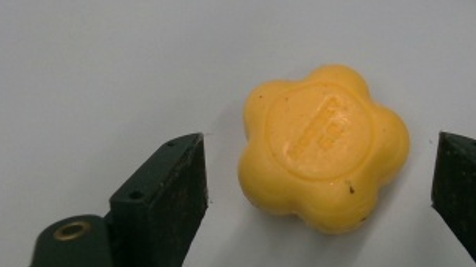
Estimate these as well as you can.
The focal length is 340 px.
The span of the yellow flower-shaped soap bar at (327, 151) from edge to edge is 5.9cm.
